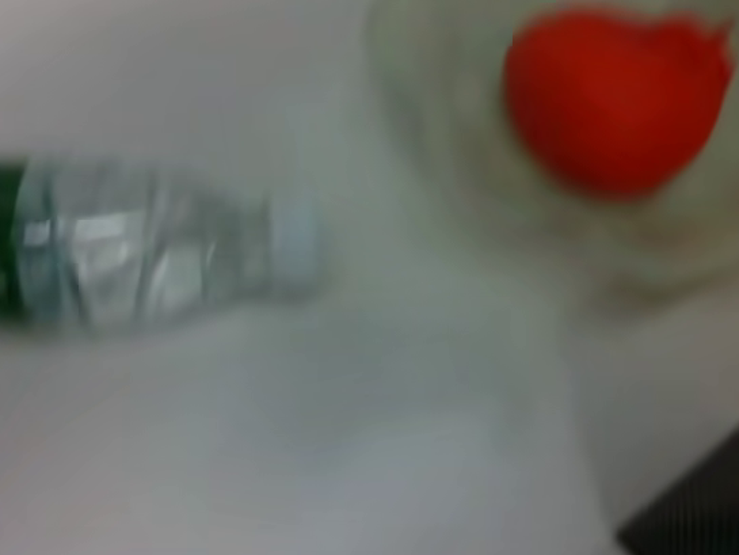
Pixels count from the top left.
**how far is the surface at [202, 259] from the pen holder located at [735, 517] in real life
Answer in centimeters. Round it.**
My estimate is 19cm.

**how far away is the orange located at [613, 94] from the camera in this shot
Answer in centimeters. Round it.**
Looks like 30cm.

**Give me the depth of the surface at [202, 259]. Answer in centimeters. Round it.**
Close to 29cm.

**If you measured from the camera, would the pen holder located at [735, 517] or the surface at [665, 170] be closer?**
The pen holder located at [735, 517] is the nearer one.

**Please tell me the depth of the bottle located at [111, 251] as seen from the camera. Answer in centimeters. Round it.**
28cm or so.

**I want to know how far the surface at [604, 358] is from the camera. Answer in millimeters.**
It's roughly 317mm from the lens.

